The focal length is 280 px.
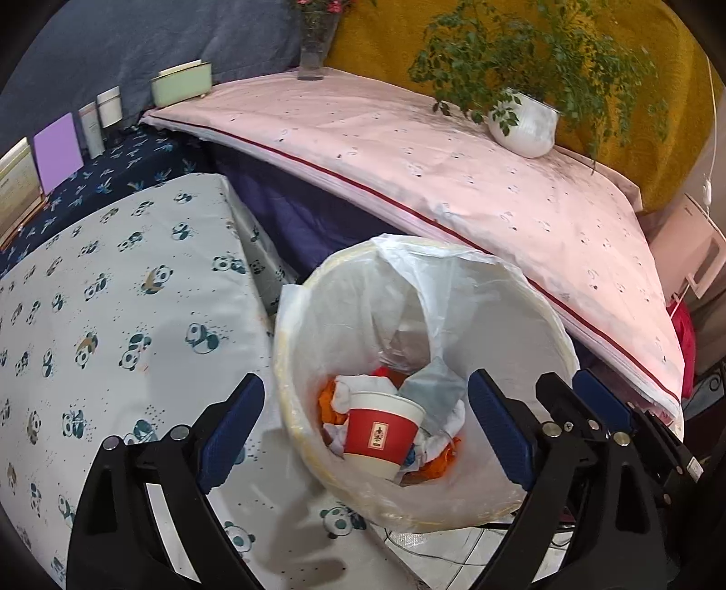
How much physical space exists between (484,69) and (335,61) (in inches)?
29.65

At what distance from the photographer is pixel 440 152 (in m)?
0.387

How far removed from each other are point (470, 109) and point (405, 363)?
51.7 centimetres

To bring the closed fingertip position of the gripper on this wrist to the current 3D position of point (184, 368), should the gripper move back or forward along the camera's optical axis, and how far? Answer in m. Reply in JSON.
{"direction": "forward", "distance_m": 0.035}

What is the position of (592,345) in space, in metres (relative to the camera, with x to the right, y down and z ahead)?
(0.237, 0.053, 0.214)

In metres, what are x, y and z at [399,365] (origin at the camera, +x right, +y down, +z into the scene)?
(0.051, 0.103, 0.393)

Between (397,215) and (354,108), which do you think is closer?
(397,215)

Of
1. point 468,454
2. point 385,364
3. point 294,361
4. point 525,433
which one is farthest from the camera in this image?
point 385,364

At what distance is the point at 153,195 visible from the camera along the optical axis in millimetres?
298

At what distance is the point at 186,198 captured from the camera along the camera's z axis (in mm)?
297

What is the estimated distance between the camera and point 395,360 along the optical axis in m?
0.390

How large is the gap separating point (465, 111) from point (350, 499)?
2.146ft

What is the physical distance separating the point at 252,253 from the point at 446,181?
355 millimetres

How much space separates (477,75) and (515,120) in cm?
11.8

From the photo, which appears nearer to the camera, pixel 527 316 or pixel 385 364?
pixel 527 316

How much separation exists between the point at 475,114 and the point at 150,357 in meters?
0.647

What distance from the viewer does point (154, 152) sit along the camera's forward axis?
1.553ft

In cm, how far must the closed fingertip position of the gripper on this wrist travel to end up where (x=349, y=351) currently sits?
21.3

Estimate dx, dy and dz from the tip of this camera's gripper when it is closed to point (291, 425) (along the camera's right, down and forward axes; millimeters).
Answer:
(-42, 42, 16)

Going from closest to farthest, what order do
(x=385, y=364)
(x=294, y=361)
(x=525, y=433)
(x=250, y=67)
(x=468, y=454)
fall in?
1. (x=525, y=433)
2. (x=294, y=361)
3. (x=468, y=454)
4. (x=385, y=364)
5. (x=250, y=67)

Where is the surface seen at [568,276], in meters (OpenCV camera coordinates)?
(0.211, -0.019, 0.231)

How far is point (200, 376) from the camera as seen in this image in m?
0.164

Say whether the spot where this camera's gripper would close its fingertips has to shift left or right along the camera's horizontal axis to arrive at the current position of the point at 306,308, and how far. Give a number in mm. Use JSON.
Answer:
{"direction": "left", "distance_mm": 42}

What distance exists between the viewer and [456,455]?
0.996 ft

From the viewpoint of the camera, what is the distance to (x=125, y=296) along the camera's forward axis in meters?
0.193

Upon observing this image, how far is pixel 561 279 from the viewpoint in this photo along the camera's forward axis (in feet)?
0.742

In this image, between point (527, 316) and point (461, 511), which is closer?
point (461, 511)
